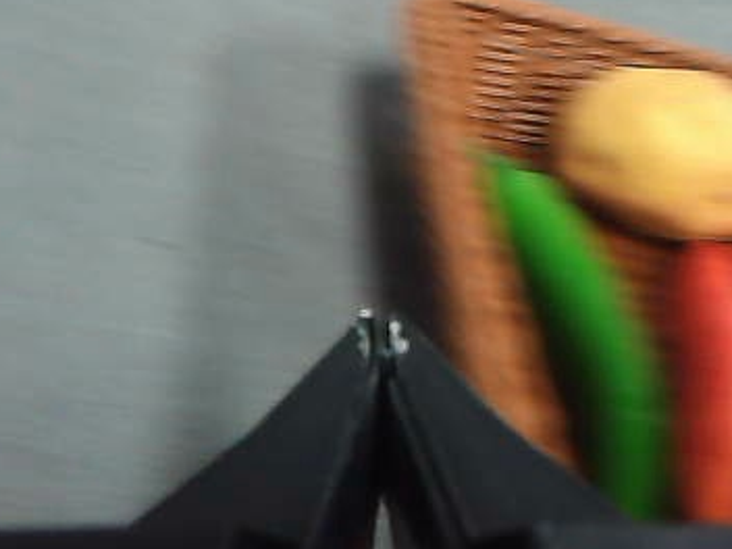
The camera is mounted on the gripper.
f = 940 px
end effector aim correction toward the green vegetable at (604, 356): Right by 6.4 cm, then down by 7.8 cm
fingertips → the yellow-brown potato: 23.4 cm
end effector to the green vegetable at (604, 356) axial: 12.0 cm
